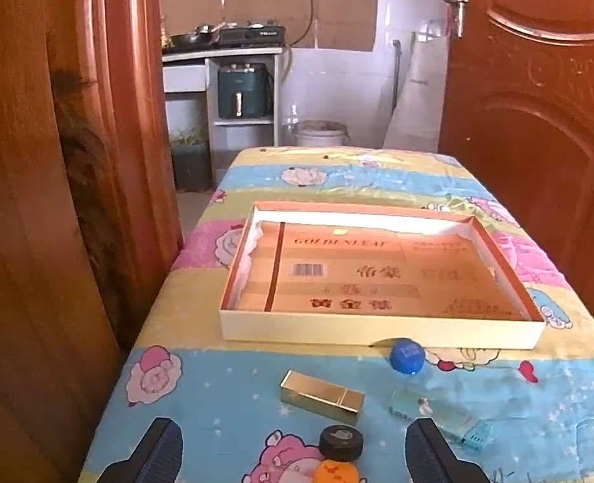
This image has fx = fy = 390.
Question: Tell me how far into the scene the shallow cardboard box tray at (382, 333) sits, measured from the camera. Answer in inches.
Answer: About 12.8 inches.

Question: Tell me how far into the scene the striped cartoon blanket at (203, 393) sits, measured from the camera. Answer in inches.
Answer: About 11.1 inches.

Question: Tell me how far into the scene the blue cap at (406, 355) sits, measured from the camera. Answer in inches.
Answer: About 12.0 inches.

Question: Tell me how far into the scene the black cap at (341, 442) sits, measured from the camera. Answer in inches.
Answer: About 9.0 inches.

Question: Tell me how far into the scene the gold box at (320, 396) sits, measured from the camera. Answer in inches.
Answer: About 10.4 inches.

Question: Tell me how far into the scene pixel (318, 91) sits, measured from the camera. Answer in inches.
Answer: About 87.5 inches.

